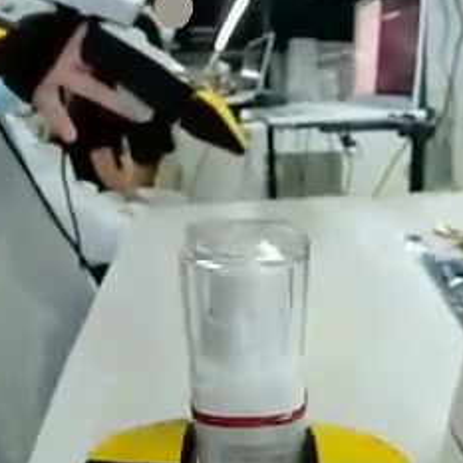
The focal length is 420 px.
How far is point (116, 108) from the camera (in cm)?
27.1
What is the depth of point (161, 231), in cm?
50.8
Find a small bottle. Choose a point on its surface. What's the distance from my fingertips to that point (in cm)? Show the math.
Where the fingertips would meet: at (288, 402), depth ~ 12.8 cm
Small bottle: at (243, 267), depth ~ 9.1 cm
Forward = object depth - fingertip depth = 9.1 - 12.8 = -3.7 cm
Right of the fingertips ~ -1.3 cm
Down from the fingertips ~ -4.8 cm
Total distance = sqrt(forward**2 + right**2 + down**2) = sqrt((-3.7)**2 + (-1.3)**2 + (-4.8)**2) = 6.2 cm
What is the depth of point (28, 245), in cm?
30.0
